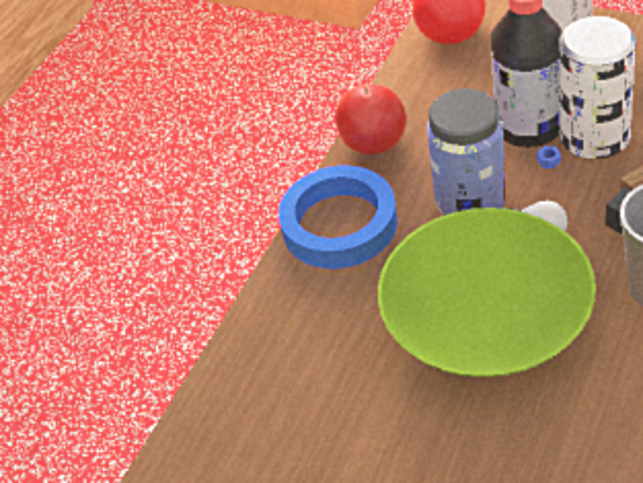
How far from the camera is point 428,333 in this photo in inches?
39.35

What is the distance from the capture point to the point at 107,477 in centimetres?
191.5

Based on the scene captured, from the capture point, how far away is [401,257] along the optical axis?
3.349 feet

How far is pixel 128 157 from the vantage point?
2.42m

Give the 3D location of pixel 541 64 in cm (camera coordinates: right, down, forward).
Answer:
(19.7, -15.8, 106.9)

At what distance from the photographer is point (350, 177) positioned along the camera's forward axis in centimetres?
111.4

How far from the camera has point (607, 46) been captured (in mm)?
1038

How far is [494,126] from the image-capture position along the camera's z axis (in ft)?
3.33

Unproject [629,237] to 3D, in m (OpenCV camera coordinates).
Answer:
(0.242, -0.003, 0.937)

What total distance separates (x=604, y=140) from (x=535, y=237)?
5.43 inches

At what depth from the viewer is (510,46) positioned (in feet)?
3.50

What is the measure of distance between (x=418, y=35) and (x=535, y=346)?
1.427ft
